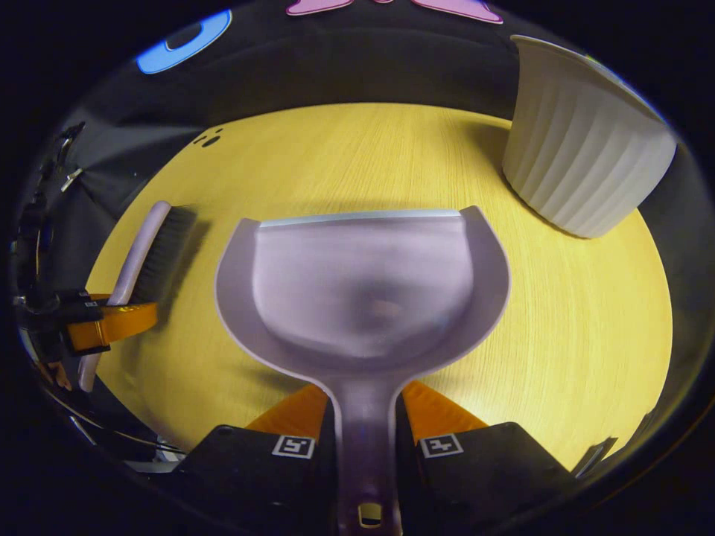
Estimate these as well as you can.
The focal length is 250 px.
(1) Is there a square marker in this image? (Y/N)
Solution: Y
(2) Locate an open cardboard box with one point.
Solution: No open cardboard box in this image
